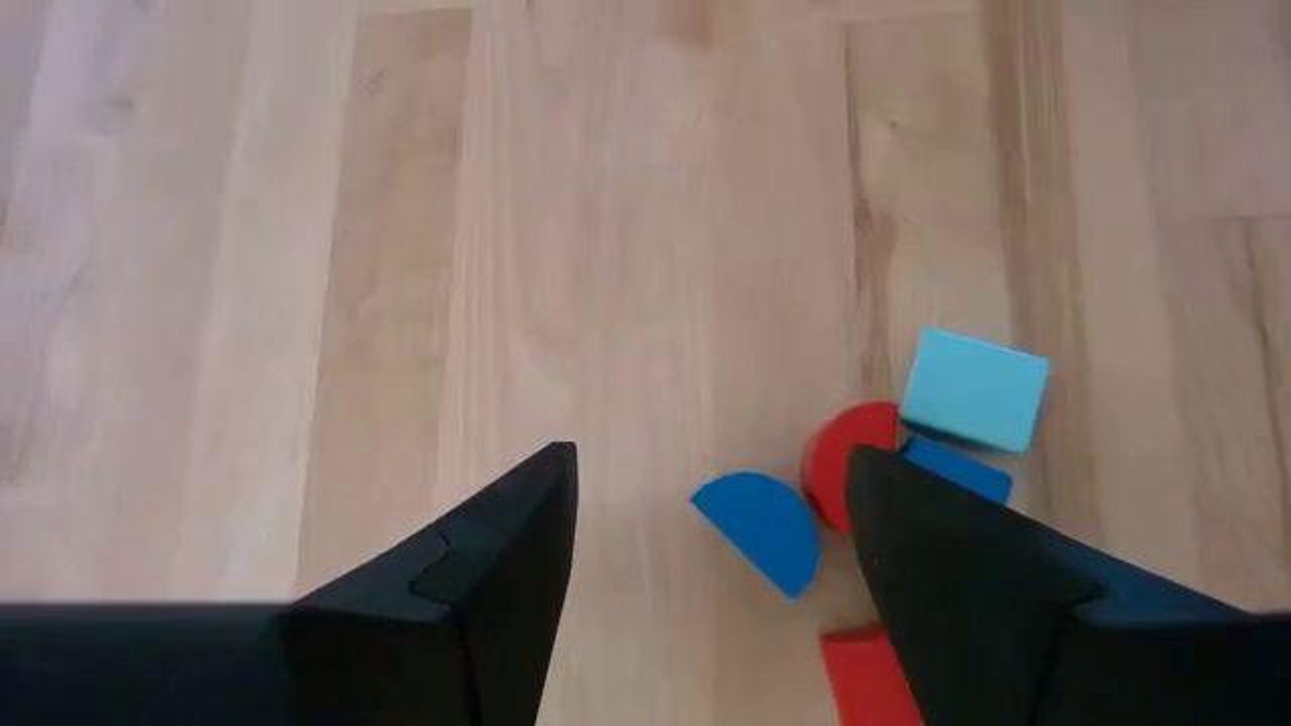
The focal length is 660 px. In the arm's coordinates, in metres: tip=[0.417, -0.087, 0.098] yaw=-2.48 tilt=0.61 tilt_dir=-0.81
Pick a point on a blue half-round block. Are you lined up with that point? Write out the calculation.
Blue half-round block: pixel (759, 529)
Going straight down, the gripper lands at: (709, 505)
Offset right in the image: about 0.014 m
Offset up in the image: about -0.007 m
Image right, in the arm's axes = (cos(yaw), sin(yaw)) = (cos(-2.48), sin(-2.48)) = (-0.789, -0.614)
Image up, in the arm's axes = (-sin(yaw), cos(yaw)) = (0.614, -0.789)
Move = offset right * image right + offset up * image up = 0.014 * (-0.789, -0.614) + (-0.007) * (0.614, -0.789) = (-0.015, -0.003) m
New position = tip + move = (0.417, -0.087) + (-0.015, -0.003) = (0.402, -0.090) m
Distance to move = sqrt((-0.015)^2 + (-0.003)^2) = 0.015 m
Lined up (within 0.02 m)? 0.015 < 0.02, so yes
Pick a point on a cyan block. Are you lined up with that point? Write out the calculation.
Cyan block: pixel (973, 390)
Going straight down, the gripper lands at: (709, 505)
Offset right in the image: about 0.077 m
Offset up in the image: about 0.032 m
Image right, in the arm's axes = (cos(yaw), sin(yaw)) = (cos(-2.48), sin(-2.48)) = (-0.789, -0.614)
Image up, in the arm's axes = (-sin(yaw), cos(yaw)) = (0.614, -0.789)
Move = offset right * image right + offset up * image up = 0.077 * (-0.789, -0.614) + 0.032 * (0.614, -0.789) = (-0.041, -0.073) m
New position = tip + move = (0.417, -0.087) + (-0.041, -0.073) = (0.376, -0.160) m
Distance to move = sqrt((-0.041)^2 + (-0.073)^2) = 0.084 m
Lined up (within 0.02 m)? 0.084 >= 0.02, so no
